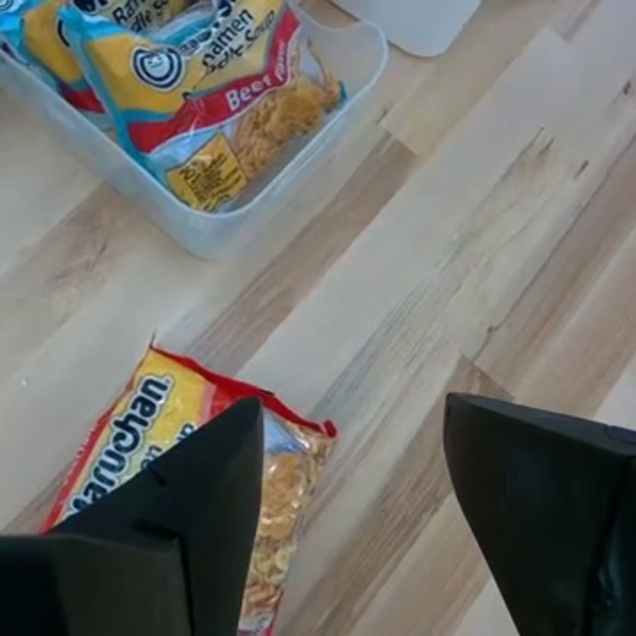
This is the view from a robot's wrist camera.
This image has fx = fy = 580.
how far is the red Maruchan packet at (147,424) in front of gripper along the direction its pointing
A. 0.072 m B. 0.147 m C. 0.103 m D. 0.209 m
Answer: B. 0.147 m
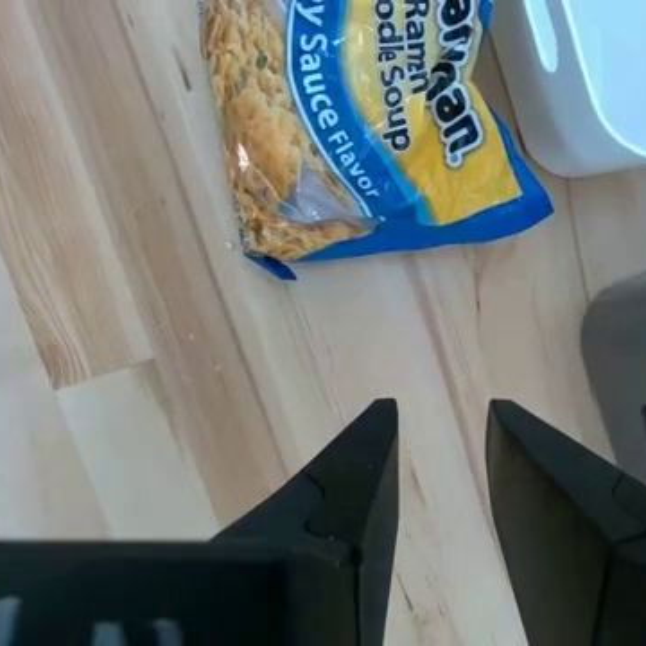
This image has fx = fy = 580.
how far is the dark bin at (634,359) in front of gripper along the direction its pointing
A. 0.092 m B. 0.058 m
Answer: A. 0.092 m
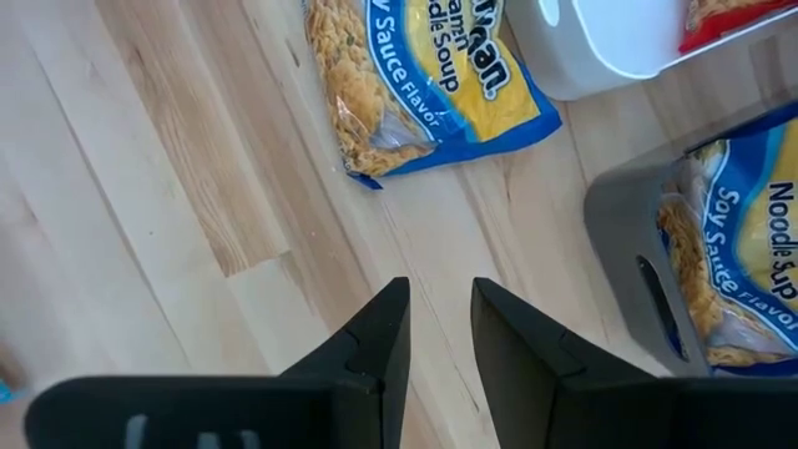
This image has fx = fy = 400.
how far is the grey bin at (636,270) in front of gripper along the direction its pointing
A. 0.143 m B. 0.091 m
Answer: B. 0.091 m
